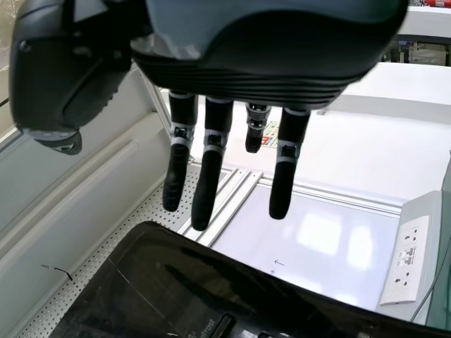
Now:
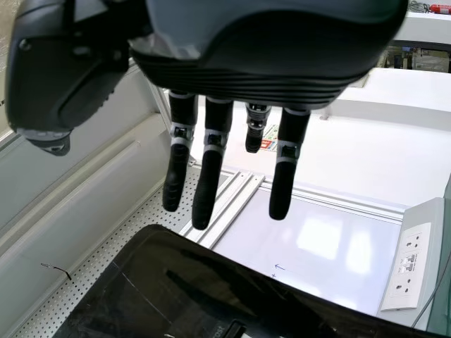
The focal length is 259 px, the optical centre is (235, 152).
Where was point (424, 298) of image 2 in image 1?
[423, 291]
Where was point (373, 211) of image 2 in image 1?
[372, 205]
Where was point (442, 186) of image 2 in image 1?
[439, 179]
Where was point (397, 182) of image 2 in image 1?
[395, 176]
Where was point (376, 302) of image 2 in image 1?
[376, 296]
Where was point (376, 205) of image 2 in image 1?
[375, 199]
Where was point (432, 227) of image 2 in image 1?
[430, 220]
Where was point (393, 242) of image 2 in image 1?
[392, 236]
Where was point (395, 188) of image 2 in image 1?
[393, 182]
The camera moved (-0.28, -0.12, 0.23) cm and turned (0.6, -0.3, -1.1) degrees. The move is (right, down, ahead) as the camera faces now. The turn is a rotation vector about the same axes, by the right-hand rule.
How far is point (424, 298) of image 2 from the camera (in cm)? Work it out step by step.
Match in image 1: (423, 291)
Lens distortion: too large to triangulate
Estimated depth ≈ 31.8 cm
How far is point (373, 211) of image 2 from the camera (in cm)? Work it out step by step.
Match in image 1: (372, 205)
Lens distortion: too large to triangulate
Estimated depth ≈ 60.3 cm
